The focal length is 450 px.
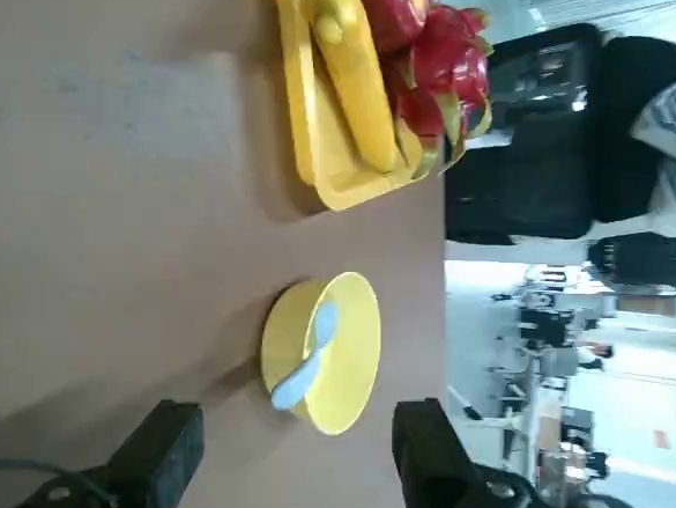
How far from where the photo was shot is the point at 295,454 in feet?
1.18

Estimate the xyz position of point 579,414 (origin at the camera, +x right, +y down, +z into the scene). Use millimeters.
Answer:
(1278, 852, 2345)

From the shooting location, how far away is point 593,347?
5.95 m

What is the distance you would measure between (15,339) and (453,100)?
346 mm

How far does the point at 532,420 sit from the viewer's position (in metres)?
2.29

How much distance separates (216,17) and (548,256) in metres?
2.09

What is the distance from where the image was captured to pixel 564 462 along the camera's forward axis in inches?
88.71

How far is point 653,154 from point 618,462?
5.18m

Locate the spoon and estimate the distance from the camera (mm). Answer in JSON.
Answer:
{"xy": [296, 384], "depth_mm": 252}

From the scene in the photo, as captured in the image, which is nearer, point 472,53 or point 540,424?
point 472,53

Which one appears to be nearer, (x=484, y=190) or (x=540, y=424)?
(x=484, y=190)

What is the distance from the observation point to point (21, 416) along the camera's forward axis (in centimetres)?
18.1

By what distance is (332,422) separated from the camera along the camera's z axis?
1.060 feet

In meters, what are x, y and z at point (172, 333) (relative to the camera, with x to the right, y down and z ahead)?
(-0.093, 0.045, 0.249)

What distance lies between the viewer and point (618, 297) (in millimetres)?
2005

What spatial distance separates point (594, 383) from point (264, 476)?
6.40 m

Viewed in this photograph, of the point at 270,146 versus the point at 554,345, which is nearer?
the point at 270,146

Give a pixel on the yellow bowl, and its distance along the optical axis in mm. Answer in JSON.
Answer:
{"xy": [359, 355], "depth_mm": 377}

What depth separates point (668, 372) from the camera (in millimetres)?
5524
